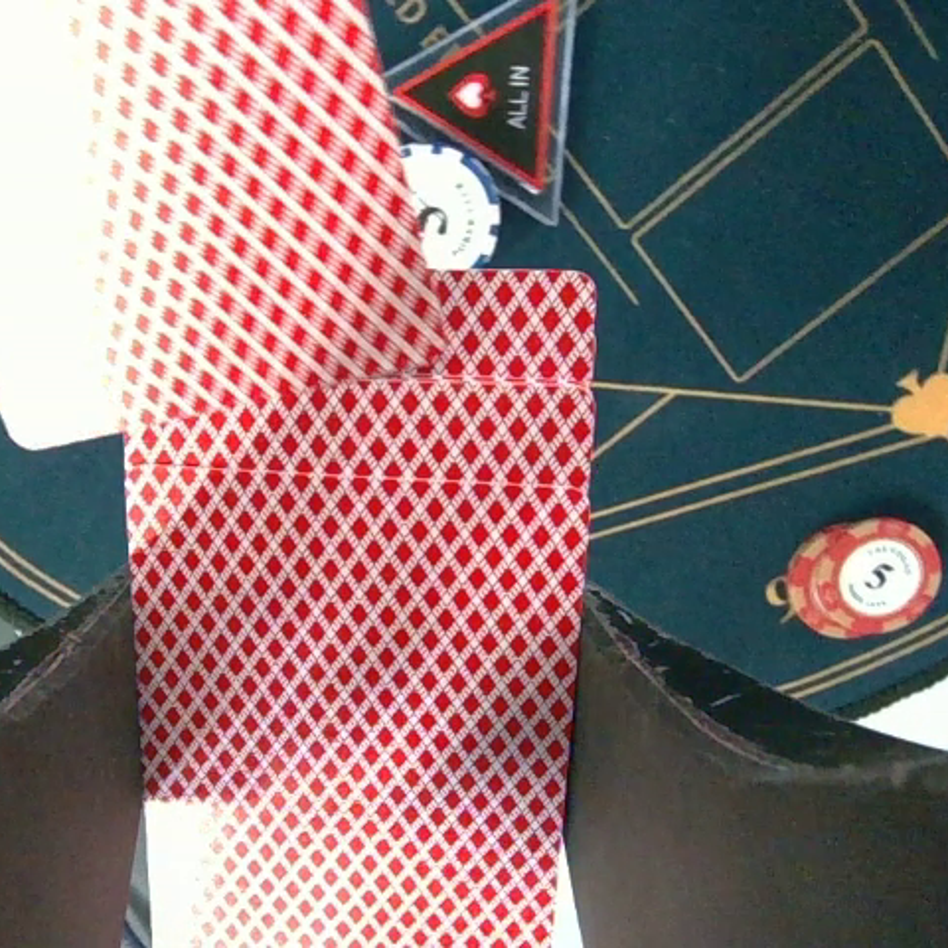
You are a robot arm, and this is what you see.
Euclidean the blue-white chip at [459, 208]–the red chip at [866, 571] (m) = 0.18
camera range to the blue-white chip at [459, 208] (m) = 0.23
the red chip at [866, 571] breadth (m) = 0.05
